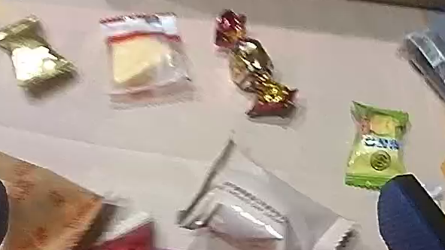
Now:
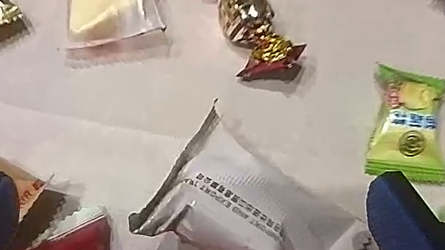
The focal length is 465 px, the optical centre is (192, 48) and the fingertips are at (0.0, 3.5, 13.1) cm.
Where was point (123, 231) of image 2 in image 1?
[166, 230]
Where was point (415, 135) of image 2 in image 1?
[382, 154]
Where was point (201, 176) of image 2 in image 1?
[227, 183]
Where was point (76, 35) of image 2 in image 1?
[118, 83]
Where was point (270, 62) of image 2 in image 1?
[271, 103]
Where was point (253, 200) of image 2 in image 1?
[266, 199]
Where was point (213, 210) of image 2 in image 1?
[237, 205]
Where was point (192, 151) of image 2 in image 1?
[217, 168]
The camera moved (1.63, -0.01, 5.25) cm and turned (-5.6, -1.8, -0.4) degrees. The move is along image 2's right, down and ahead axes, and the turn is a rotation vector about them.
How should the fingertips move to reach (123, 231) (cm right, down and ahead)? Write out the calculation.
Match in image 1: (166, 230)
Lens distortion: large, but it mostly cancels out here
Without the rotation = (166, 230) rotated by (5.6, 1.8, 0.4) degrees = (180, 179)
Disparity in x = 180 - 123 = 57 px
Pixels from centre = 180 - 192 = -12 px
Depth = (focal length · move right - pixels from centre · move ahead) / disparity = (465 · 1.63 - (-12) · 5.25) / 57 = (757.95 - (-63)) / 57 = 820.95 / 57 = 14.4 cm
Right of the camera ≈ -2.3 cm
Down from the camera ≈ 6.0 cm
From the fingertips = (right, down, depth) - fingertips = (-2.3, 6.0, 14.4) - (0.0, 3.5, 13.1) = (-2.3, 2.5, 1.3) cm
If I closed now, would that point be between the fingertips? no
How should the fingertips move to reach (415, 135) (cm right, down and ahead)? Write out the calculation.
Match in image 1: (382, 154)
Lens distortion: too large to triangulate
Depth by eye ≈ 14.5 cm
Right of the camera ≈ 7.7 cm
Down from the camera ≈ 3.0 cm
From the fingertips = (right, down, depth) - fingertips = (7.7, 3.0, 14.5) - (0.0, 3.5, 13.1) = (7.7, -0.5, 1.4) cm
If I closed now, would that point be between the fingertips? no
